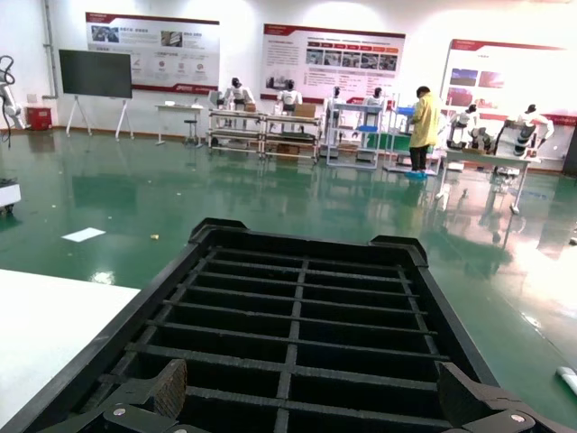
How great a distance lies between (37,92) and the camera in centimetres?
630.2

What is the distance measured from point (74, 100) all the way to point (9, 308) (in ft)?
23.93

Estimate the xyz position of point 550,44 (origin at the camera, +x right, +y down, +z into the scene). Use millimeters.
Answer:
(4147, -2778, 5574)

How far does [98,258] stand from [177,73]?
195.32 inches

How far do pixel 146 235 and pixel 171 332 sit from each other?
8.415ft

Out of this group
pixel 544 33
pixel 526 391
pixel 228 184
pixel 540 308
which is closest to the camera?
pixel 526 391

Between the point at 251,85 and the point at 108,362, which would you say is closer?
the point at 108,362

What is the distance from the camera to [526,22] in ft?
18.24

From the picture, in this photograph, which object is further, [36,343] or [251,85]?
[251,85]

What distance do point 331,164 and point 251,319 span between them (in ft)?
18.37

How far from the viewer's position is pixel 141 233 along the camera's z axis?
2777 millimetres

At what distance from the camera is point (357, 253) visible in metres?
0.55

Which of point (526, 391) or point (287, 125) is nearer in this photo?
point (526, 391)

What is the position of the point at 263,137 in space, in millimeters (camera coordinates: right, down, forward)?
(-448, -1362, 5936)

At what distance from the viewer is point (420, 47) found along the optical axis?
230.75 inches

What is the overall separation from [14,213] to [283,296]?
3373 millimetres

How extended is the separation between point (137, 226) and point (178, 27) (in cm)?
468.6

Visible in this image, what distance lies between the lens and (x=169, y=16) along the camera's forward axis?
6049 millimetres

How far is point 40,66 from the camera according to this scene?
20.612 ft

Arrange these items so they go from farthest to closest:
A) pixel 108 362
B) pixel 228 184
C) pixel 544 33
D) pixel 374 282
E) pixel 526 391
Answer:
pixel 544 33 → pixel 228 184 → pixel 526 391 → pixel 374 282 → pixel 108 362

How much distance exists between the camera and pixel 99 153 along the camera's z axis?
17.552ft

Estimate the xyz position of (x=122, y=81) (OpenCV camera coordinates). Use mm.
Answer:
(-2979, -2429, 6205)

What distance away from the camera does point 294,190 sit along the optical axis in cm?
427.5
